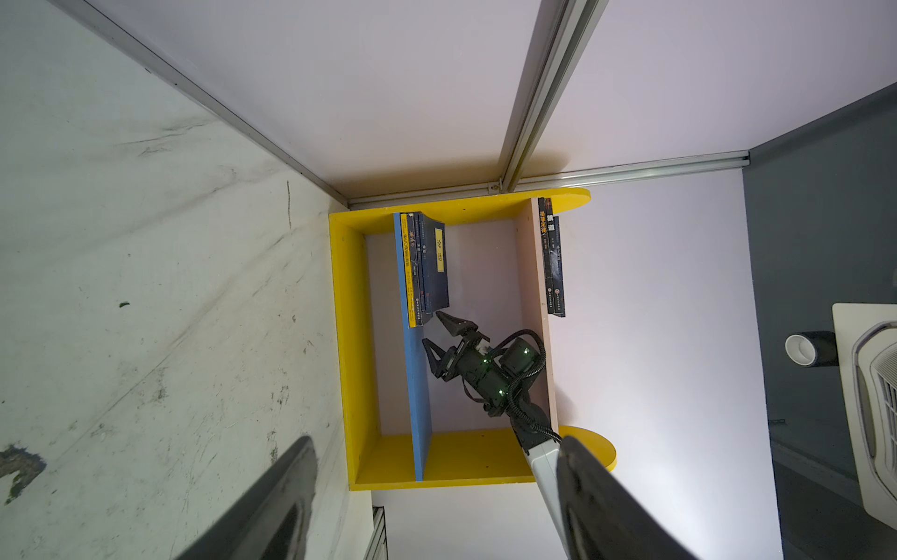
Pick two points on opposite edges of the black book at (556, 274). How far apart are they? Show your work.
Real size ≈ 20.8 cm
Edges: (551, 200), (560, 316)
Apparent size = √((560 − 551)² + (316 − 200)²) = 116 px
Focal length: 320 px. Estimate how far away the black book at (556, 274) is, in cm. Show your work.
Depth = focal length × real size / apparent size = 320 × 20.8 / 116 = 57.4 cm
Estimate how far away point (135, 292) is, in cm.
24.7
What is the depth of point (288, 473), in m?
0.077
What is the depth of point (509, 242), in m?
0.799
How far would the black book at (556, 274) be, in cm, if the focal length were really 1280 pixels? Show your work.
Depth = focal length × real size / apparent size = 1280 × 20.8 / 116 = 229.5 cm
